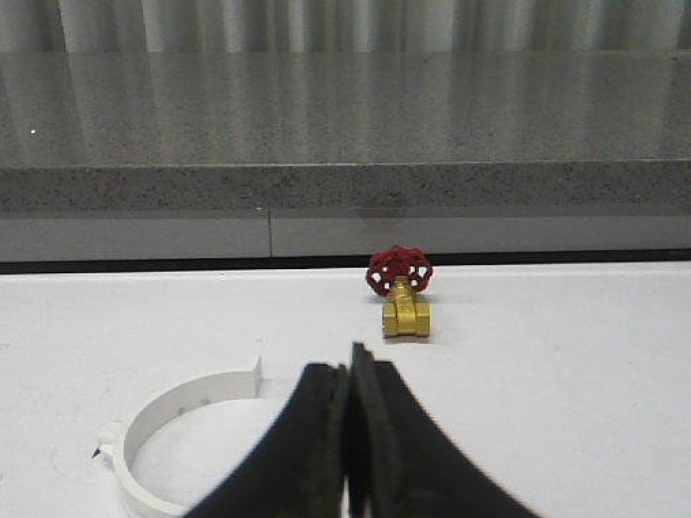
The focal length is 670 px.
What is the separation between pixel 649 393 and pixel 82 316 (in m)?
0.41

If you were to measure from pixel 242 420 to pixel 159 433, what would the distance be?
0.160ft

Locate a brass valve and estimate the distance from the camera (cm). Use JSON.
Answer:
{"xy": [403, 316], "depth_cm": 47.5}

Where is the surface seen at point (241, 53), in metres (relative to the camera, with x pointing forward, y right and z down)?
(1.056, -0.165, -0.325)

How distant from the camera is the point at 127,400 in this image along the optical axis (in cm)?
42.7

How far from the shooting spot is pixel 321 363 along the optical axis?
0.397 ft

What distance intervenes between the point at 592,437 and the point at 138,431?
0.859 ft

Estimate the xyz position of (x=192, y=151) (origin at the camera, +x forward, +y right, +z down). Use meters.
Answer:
(0.579, -0.133, -0.093)

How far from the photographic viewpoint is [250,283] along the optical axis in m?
0.56

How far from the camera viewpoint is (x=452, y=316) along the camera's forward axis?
0.51 m

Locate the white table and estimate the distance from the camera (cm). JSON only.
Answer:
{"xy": [618, 407], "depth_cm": 41.1}

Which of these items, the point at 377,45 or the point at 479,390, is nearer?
the point at 479,390

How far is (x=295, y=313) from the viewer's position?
0.52 metres

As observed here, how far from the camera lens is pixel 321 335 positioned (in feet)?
1.61

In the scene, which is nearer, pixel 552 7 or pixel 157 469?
pixel 157 469

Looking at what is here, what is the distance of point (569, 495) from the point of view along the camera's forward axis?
0.35 meters

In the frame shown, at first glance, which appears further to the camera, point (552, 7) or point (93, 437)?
point (552, 7)

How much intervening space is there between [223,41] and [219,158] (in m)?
0.55

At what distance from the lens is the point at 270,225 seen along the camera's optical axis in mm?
578
